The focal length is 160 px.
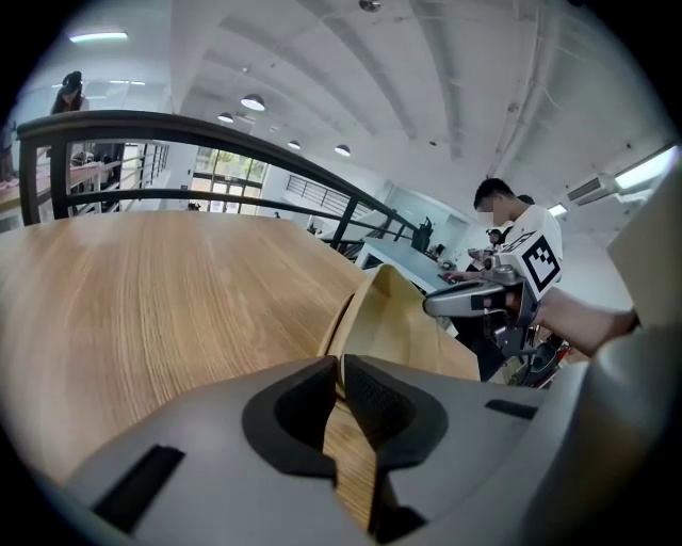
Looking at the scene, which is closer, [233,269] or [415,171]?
[233,269]

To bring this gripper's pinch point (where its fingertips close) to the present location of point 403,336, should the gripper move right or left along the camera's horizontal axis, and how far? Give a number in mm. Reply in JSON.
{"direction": "right", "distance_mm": 75}

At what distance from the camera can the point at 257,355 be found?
0.153m

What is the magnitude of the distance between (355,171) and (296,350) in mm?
6965

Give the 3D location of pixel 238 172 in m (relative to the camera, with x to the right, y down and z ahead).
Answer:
(-4.546, -4.687, 5.890)

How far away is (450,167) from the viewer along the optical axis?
377.0cm

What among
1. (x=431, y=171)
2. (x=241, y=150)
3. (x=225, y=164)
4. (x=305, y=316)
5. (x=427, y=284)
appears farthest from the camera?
(x=225, y=164)

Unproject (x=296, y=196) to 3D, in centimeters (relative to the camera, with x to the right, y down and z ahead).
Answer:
(-201.1, -379.3, 719.3)

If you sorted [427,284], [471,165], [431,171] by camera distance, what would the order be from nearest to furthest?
[427,284] → [471,165] → [431,171]

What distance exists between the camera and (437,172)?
13.350 ft

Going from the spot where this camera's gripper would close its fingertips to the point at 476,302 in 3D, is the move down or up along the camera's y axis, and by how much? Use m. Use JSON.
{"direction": "up", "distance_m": 0.021}

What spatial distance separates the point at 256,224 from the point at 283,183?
823.9 centimetres

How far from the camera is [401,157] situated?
4.461 metres

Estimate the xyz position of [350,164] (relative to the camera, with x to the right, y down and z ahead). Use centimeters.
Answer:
(44.8, -434.0, 559.1)

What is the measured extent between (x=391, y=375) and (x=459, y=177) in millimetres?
5960

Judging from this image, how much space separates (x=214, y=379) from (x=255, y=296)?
0.129 meters

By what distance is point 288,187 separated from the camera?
7.241 meters

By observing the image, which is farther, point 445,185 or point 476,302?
point 445,185

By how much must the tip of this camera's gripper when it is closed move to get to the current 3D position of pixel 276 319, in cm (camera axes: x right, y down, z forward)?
(-9.2, 0.6, 9.7)

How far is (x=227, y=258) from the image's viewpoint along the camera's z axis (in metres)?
0.267

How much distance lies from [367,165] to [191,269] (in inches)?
258.17

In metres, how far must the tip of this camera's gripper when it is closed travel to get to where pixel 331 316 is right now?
0.150

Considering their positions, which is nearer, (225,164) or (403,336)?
(403,336)

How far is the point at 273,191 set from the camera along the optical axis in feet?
22.927

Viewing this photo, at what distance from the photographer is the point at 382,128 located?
160.10 inches

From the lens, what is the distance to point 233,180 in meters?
5.945

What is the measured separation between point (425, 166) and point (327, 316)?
5969 millimetres
